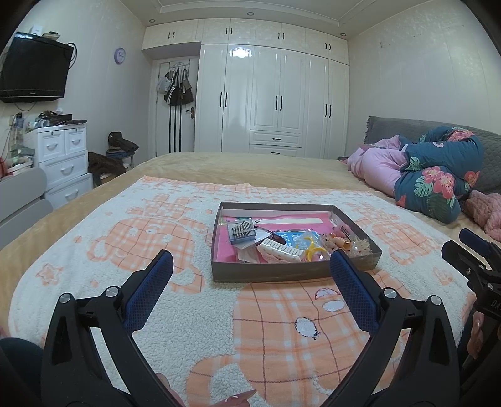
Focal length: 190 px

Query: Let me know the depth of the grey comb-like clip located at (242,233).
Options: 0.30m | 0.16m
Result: 0.30m
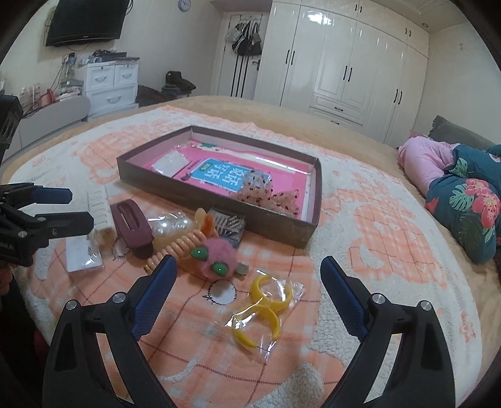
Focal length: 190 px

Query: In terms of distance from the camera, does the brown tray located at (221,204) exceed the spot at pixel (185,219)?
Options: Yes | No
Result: Yes
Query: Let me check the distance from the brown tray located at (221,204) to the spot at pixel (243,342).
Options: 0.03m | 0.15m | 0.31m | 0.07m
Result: 0.15m
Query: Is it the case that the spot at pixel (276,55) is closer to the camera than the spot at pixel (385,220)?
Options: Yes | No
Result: No
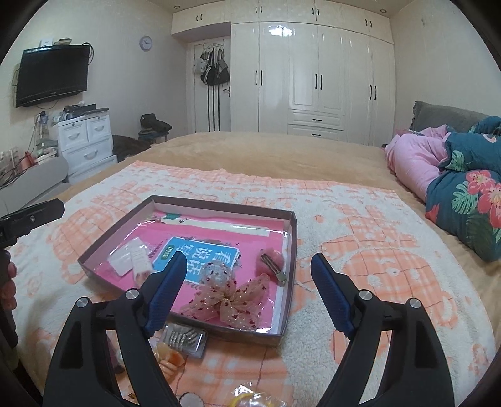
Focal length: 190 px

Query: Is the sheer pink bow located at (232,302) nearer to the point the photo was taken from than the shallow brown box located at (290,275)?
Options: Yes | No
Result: Yes
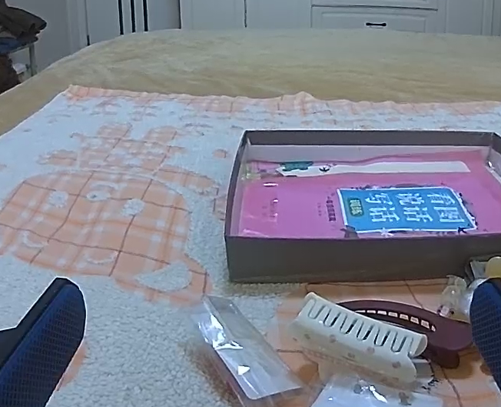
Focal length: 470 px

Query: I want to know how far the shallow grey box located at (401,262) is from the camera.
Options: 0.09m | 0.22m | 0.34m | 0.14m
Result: 0.34m
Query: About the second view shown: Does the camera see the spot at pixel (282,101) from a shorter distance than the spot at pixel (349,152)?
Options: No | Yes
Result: No
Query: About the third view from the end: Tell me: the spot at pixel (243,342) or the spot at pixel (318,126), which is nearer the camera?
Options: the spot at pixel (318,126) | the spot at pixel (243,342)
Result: the spot at pixel (243,342)
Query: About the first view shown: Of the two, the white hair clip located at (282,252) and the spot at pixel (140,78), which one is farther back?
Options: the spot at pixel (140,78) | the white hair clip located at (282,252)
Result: the spot at pixel (140,78)
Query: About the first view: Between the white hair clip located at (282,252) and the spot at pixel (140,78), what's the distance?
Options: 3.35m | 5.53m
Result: 3.35m
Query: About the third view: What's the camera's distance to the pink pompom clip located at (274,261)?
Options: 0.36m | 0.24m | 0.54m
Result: 0.24m
